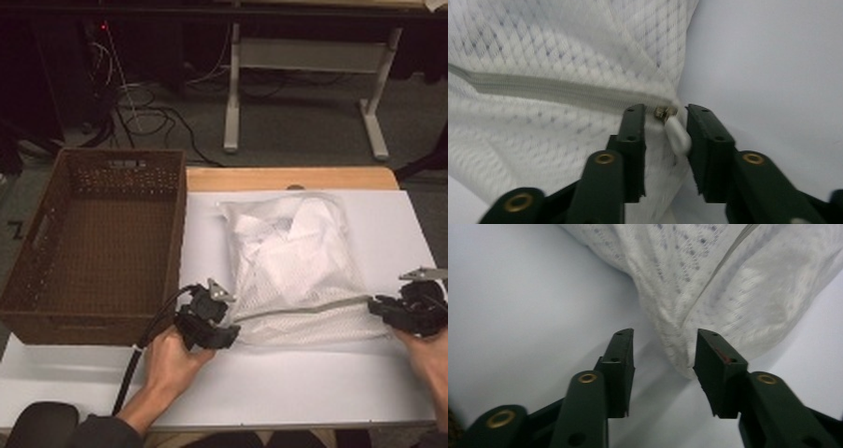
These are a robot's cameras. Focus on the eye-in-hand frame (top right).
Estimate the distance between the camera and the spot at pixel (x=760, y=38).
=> The depth of the spot at pixel (x=760, y=38) is 17.0 cm.
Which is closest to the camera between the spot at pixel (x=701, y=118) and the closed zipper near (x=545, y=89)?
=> Depth-wise, of the spot at pixel (x=701, y=118) and the closed zipper near (x=545, y=89), the nearer is the spot at pixel (x=701, y=118).
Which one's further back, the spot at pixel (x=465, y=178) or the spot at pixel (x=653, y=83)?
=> Of the spot at pixel (x=465, y=178) and the spot at pixel (x=653, y=83), the camera is farther from the spot at pixel (x=465, y=178).
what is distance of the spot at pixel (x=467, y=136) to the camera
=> The estimated depth of the spot at pixel (x=467, y=136) from the camera is 15.9 cm.
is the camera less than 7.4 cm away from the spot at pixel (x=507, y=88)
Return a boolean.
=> False
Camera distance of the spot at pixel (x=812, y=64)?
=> The spot at pixel (x=812, y=64) appears at a camera distance of 15.7 cm.
